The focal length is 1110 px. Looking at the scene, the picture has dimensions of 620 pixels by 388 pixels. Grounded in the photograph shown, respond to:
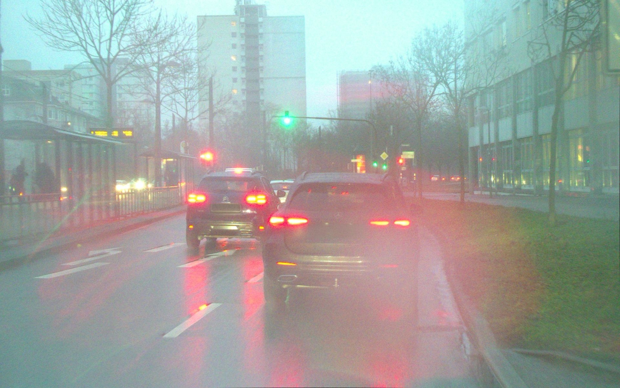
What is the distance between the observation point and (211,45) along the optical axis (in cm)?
3816

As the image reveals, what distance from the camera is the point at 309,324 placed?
12168 mm

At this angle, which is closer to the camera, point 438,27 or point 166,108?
point 438,27

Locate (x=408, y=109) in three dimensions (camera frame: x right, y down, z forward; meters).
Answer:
(0.95, -0.75, 10.37)

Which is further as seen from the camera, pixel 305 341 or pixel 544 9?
pixel 305 341

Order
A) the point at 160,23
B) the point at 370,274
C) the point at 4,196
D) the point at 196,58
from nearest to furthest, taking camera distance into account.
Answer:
the point at 370,274, the point at 4,196, the point at 160,23, the point at 196,58

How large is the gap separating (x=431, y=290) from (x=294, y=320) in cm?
155

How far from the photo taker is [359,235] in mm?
12293

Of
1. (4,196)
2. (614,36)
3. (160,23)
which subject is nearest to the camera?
(614,36)

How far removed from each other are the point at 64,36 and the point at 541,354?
29.3 metres

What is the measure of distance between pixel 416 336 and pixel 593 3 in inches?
158

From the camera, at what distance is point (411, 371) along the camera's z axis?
12.1 metres

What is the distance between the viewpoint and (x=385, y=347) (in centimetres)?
1217

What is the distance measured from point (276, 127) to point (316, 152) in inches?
20.4

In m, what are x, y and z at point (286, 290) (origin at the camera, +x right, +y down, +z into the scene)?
(-0.24, 1.10, 12.25)

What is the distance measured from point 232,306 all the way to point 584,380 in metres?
4.80

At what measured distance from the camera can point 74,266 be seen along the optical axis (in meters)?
18.1

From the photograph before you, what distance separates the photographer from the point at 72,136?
30.1 metres

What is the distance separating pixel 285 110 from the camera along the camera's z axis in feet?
40.2

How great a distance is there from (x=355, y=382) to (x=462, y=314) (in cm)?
216

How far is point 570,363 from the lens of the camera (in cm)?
907

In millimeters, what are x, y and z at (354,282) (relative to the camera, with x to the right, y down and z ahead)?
(515, 1017, 12259)

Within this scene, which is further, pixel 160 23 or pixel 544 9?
pixel 160 23
